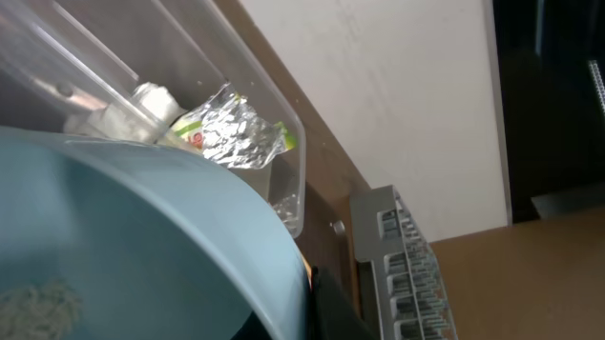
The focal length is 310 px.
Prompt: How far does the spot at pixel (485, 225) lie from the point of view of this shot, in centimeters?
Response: approx. 111.9 centimeters

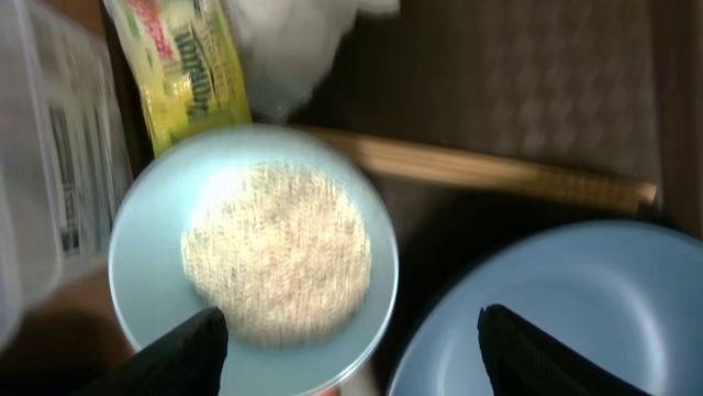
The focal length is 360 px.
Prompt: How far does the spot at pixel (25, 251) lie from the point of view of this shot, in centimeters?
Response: approx. 13.3 centimeters

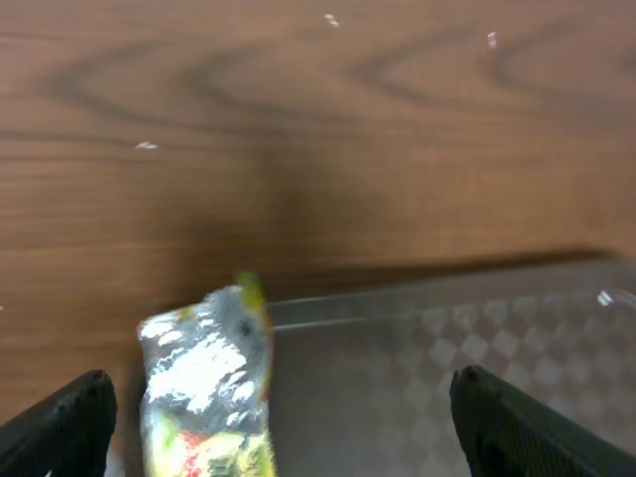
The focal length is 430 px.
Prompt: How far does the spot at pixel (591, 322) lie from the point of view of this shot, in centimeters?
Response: approx. 23.8 centimeters

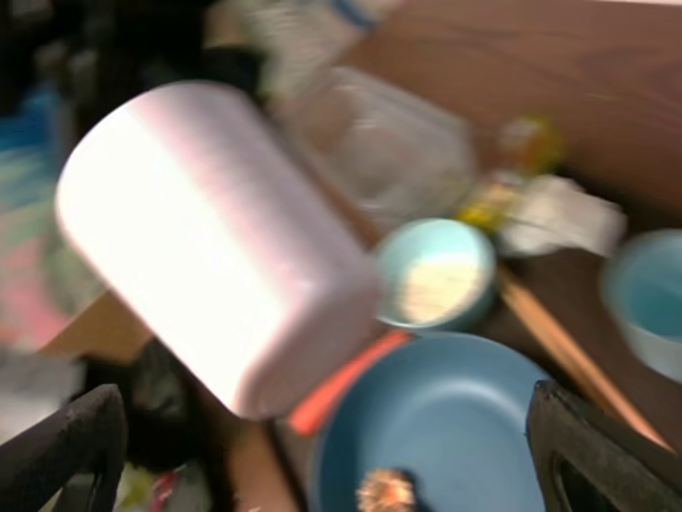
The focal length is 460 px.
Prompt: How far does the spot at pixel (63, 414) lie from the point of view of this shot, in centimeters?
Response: approx. 7.7 centimeters

